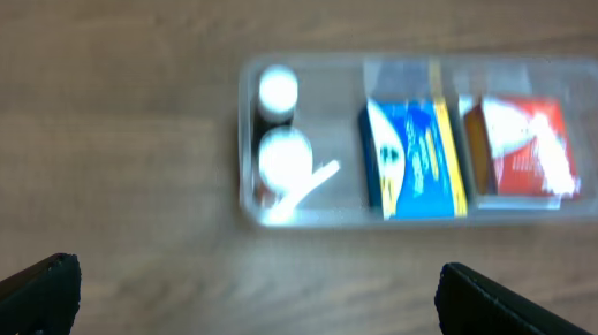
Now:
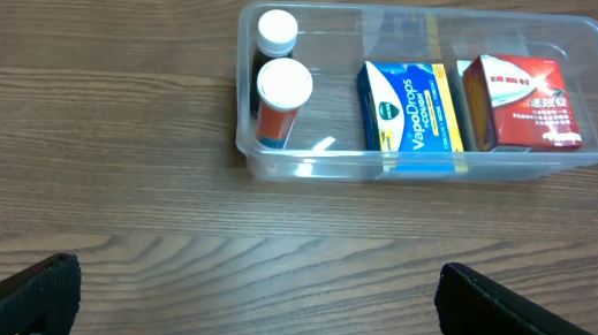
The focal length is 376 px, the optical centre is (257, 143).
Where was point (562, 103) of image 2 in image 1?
[562, 148]
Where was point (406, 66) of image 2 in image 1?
[406, 107]
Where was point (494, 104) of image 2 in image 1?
[494, 154]
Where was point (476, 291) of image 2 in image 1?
on the gripper
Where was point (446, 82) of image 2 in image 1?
[447, 121]
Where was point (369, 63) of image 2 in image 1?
[370, 105]
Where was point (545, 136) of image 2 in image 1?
[544, 187]
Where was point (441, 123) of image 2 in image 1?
[442, 167]
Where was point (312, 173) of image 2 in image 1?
[314, 224]
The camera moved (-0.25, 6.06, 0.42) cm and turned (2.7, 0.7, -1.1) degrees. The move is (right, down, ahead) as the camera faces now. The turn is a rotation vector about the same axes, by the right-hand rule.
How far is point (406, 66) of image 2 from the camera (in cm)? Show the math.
In image 1: (406, 107)
Lens distortion: small
Corrected for the turn = (406, 107) rotated by (-2.7, -0.7, 1.1) degrees = (401, 128)
Disparity in y = 128 − 66 = 62 px
Pixels from centre = 128 − 143 = -15 px
Depth = (focal length × move down − pixels from centre × move ahead) ÷ disparity = (376 × 6.06 − (-15) × 0.42) ÷ 62 = (2278.56 − (-6.3)) ÷ 62 = 2284.86 ÷ 62 = 36.9 cm
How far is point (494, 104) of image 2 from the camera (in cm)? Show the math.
In image 1: (494, 154)
Lens distortion: small
Corrected for the turn = (494, 154) rotated by (-2.7, -0.7, 1.1) degrees = (488, 176)
Disparity in y = 176 − 104 = 72 px
Pixels from centre = 176 − 143 = 33 px
Depth = (focal length × move down − pixels from centre × move ahead) ÷ disparity = (376 × 6.06 − 33 × 0.42) ÷ 72 = (2278.56 − 13.86) ÷ 72 = 2264.7 ÷ 72 = 31.5 cm
